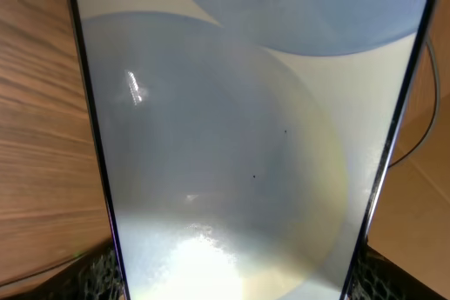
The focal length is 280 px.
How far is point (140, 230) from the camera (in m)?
0.081
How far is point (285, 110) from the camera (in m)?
0.068
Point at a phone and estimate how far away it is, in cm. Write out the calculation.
Position in the image: (246, 90)
Endpoints: (97, 156), (389, 156)
Size in pixels = 389 - 97 = 292 px
Actual size: about 7.5 cm
Distance from the camera = focal length * actual size / size in pixels = 280 * 7.5 / 292 = 7.2 cm
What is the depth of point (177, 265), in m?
0.087
